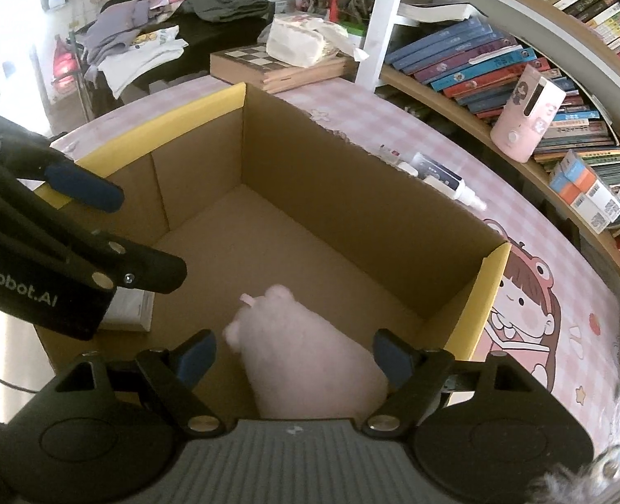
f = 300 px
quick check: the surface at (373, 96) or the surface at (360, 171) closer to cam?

the surface at (360, 171)

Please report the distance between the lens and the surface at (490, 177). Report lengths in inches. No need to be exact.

about 18 in

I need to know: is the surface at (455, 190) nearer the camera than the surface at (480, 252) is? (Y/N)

N

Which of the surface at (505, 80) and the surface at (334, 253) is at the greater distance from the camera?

the surface at (505, 80)

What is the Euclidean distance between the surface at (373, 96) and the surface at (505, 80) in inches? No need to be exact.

about 11 in

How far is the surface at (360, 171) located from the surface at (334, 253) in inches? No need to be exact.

about 4 in

